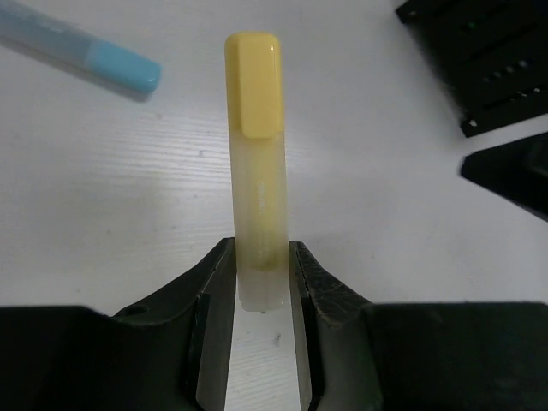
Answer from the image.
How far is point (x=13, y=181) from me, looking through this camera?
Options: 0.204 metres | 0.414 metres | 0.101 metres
0.204 metres
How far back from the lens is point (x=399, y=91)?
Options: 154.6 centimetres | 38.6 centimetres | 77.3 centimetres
38.6 centimetres
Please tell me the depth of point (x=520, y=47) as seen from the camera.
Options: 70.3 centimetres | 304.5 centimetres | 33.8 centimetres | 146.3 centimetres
33.8 centimetres
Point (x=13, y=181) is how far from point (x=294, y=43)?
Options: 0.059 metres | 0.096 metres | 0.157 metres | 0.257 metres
0.257 metres
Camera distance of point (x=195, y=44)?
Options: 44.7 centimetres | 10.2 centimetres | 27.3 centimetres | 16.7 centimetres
27.3 centimetres
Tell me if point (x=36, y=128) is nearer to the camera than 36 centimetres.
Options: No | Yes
Yes
